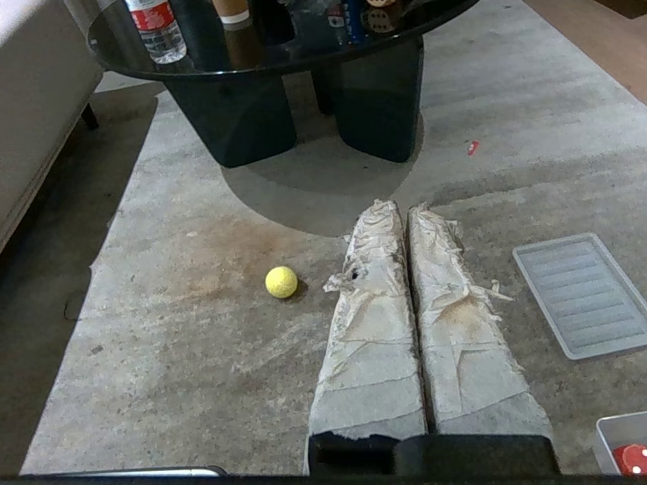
(1) Estimate the camera's range to the surface at (345, 136). In meters, please. Just the number.
Solution: 1.30
(2) Please tell me whether the surface at (638, 344) or the surface at (603, 39) is farther from the camera.
Solution: surface at (603, 39)
(3) What is the distance between the surface at (638, 344) and the surface at (345, 136), measured point to point? In meters, please. Just the number.
Solution: 0.89
